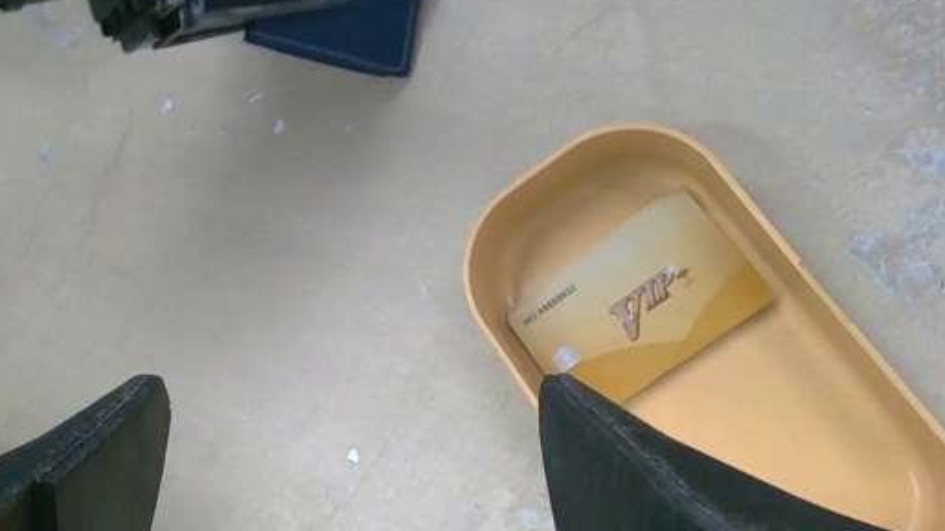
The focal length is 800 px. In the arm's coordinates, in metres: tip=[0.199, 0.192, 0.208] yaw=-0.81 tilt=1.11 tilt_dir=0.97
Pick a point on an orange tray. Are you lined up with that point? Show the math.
Orange tray: pixel (785, 401)
Going straight down, the gripper lands at: (549, 422)
Offset right in the picture ≈ 0.088 m
Offset up in the picture ≈ 0.006 m
Picture right, in the arm's axes = (cos(yaw), sin(yaw)) = (cos(-0.81), sin(-0.81)) = (0.689, -0.724)
Picture up, in the arm's axes = (-sin(yaw), cos(yaw)) = (0.724, 0.689)
Move = offset right × picture right + offset up × picture up = 0.088 × (0.689, -0.724) + 0.006 × (0.724, 0.689) = (0.065, -0.060) m
Goal = tip + move = (0.199, 0.192) + (0.065, -0.060) = (0.264, 0.132) m
Distance to move = √(0.065² + (-0.060)²) = 0.088 m
Lined up (within 0.02 m)? 0.088 ≥ 0.02, so no
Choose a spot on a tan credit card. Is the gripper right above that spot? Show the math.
Tan credit card: pixel (662, 287)
Going straight down, the gripper lands at: (549, 422)
Offset right in the picture ≈ 0.049 m
Offset up in the picture ≈ 0.050 m
Picture right, in the arm's axes = (cos(yaw), sin(yaw)) = (cos(-0.81), sin(-0.81)) = (0.689, -0.724)
Picture up, in the arm's axes = (-sin(yaw), cos(yaw)) = (0.724, 0.689)
Move = offset right × picture right + offset up × picture up = 0.049 × (0.689, -0.724) + 0.050 × (0.724, 0.689) = (0.070, -0.001) m
Goal = tip + move = (0.199, 0.192) + (0.070, -0.001) = (0.269, 0.191) m
Distance to move = √(0.070² + (-0.001)²) = 0.070 m
Lined up (within 0.02 m)? 0.070 ≥ 0.02, so no
